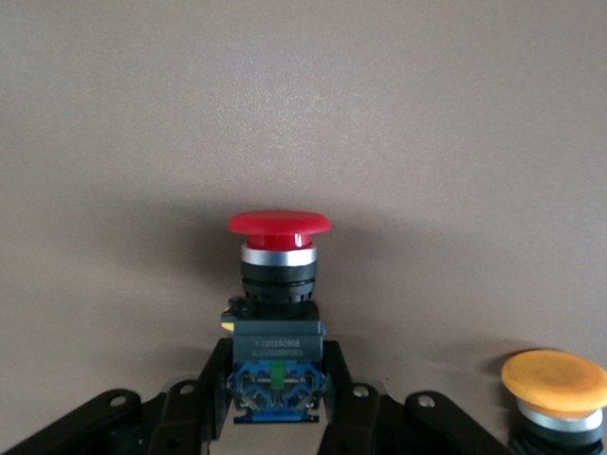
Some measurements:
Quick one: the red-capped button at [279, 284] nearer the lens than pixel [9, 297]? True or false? True.
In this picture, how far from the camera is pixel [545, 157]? Approximately 15.1 cm.
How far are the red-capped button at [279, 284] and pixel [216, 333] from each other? Approximately 4.8 cm.
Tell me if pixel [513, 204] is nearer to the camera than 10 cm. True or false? False.
